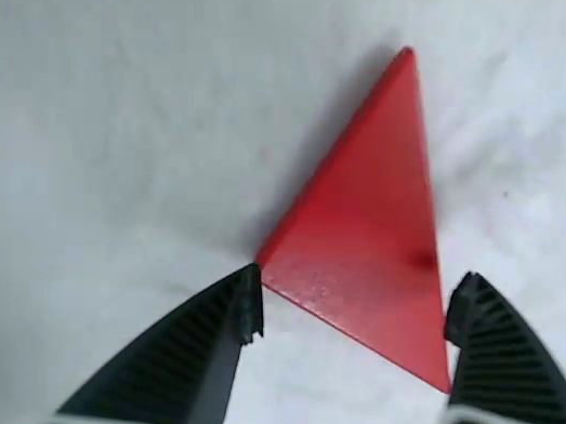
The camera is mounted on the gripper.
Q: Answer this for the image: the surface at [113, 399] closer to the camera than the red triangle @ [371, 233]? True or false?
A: true
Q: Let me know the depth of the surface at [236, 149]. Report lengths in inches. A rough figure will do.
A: 5 inches
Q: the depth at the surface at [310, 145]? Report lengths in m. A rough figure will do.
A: 0.12 metres
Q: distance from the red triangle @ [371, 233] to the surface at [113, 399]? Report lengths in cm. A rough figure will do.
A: 7 centimetres
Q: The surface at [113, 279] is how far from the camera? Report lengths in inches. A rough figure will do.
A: 5 inches
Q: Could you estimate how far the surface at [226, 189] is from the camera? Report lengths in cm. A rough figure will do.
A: 13 centimetres
